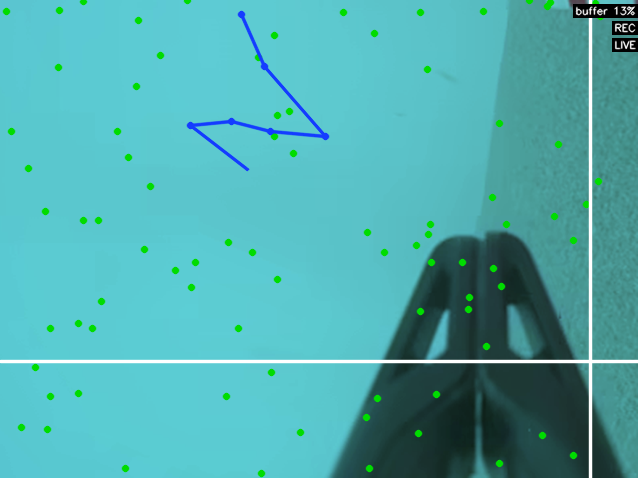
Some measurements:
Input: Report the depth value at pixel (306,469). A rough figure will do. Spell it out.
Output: twenty-six inches
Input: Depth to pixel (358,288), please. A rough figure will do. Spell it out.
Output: twenty-four inches
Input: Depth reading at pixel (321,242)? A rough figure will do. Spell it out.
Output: twenty-three inches
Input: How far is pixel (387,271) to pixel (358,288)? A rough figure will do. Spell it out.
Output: one inch
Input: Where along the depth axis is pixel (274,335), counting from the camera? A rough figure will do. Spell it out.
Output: twenty-four inches
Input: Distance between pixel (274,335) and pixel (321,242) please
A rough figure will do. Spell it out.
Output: three inches
